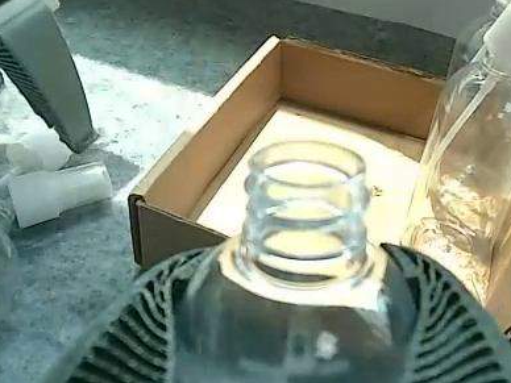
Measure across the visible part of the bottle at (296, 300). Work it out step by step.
Actual span ≈ 4.0 cm
Edge pixels: (182, 300), (411, 300)
Span in the image = 411 − 182 = 229 px
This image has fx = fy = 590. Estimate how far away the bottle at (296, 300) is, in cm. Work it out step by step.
Distance = focal length × actual span / span in the image = 590 × 4.0 / 229 = 10.3 cm
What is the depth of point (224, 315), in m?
0.100
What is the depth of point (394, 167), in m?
0.321
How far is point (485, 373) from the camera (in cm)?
8.6
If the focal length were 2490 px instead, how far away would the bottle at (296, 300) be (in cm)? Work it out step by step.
Distance = focal length × actual span / span in the image = 2490 × 4.0 / 229 = 43.5 cm
